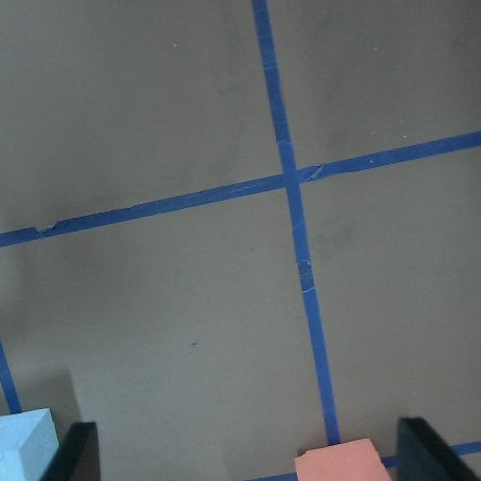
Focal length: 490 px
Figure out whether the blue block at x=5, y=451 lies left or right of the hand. left
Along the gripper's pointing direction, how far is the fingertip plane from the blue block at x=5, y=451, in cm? ~16.9 centimeters
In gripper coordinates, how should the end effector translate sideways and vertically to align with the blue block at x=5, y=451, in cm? left: 15.2 centimeters / down: 9.9 centimeters
